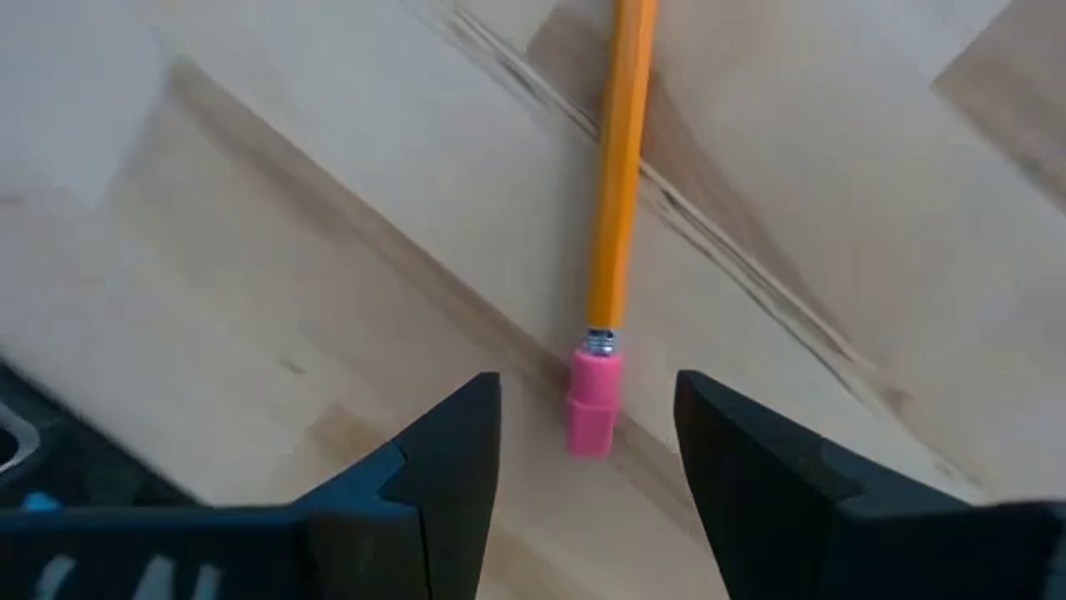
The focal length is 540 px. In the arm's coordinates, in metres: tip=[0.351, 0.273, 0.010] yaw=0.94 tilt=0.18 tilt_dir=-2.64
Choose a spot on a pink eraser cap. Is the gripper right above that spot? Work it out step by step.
Pink eraser cap: pixel (590, 402)
Where the gripper would land: (598, 381)
Error right in the image ≈ -0.001 m
Error up in the image ≈ -0.005 m
Image right, in the arm's axes = (cos(yaw), sin(yaw)) = (cos(0.94), sin(0.94)) = (0.590, 0.808)
Image up, in the arm's axes = (-sin(yaw), cos(yaw)) = (-0.808, 0.590)
Move = error right × image right + error up × image up = -0.001 × (0.590, 0.808) + (-0.005) × (-0.808, 0.590) = (0.003, -0.004) m
Target = tip + move = (0.351, 0.273) + (0.003, -0.004) = (0.354, 0.269) m
Length of the move = √(0.003² + (-0.004)²) = 0.005 m
Lined up (within 0.02 m)? 0.005 < 0.02, so yes
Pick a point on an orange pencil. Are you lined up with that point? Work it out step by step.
Orange pencil: pixel (620, 184)
Where the gripper would land: (598, 381)
Error right in the image ≈ 0.004 m
Error up in the image ≈ 0.041 m
Image right, in the arm's axes = (cos(yaw), sin(yaw)) = (cos(0.94), sin(0.94)) = (0.590, 0.808)
Image up, in the arm's axes = (-sin(yaw), cos(yaw)) = (-0.808, 0.590)
Move = error right × image right + error up × image up = 0.004 × (0.590, 0.808) + 0.041 × (-0.808, 0.590) = (-0.031, 0.027) m
Target = tip + move = (0.351, 0.273) + (-0.031, 0.027) = (0.320, 0.300) m
Length of the move = √((-0.031)² + 0.027²) = 0.041 m
Lined up (within 0.02 m)? 0.041 ≥ 0.02, so no
